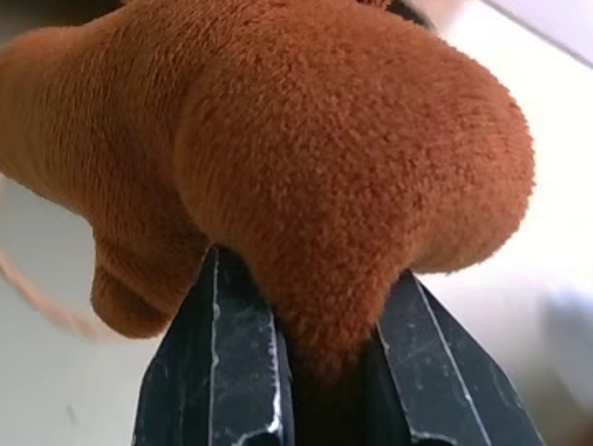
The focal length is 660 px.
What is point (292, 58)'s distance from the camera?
7.6 cm

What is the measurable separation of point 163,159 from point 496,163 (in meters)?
0.04

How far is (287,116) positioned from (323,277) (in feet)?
0.06

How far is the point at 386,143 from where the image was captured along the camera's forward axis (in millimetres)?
71

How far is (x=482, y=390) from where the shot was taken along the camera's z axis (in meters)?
0.06

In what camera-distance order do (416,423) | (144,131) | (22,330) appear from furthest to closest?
(22,330) > (144,131) > (416,423)

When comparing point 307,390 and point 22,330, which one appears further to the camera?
point 22,330

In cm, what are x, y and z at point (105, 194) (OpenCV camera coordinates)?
(-3.2, -0.5, 10.8)

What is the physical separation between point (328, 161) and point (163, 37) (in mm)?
35

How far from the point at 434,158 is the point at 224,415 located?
35 mm

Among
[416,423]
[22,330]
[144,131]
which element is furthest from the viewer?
[22,330]

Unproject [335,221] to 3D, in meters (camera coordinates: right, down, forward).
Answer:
(0.004, 0.000, 0.067)

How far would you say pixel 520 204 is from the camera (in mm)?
83

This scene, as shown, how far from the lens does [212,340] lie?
2.50 inches

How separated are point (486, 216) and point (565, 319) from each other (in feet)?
0.42

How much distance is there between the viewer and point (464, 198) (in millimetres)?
75

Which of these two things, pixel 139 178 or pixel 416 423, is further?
pixel 139 178

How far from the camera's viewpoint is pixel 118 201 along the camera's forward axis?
0.11m

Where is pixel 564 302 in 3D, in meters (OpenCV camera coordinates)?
(0.076, 0.022, 0.193)

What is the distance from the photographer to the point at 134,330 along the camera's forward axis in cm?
13.6

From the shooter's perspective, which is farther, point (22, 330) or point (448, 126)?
point (22, 330)

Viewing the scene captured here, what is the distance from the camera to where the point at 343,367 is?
0.223 ft
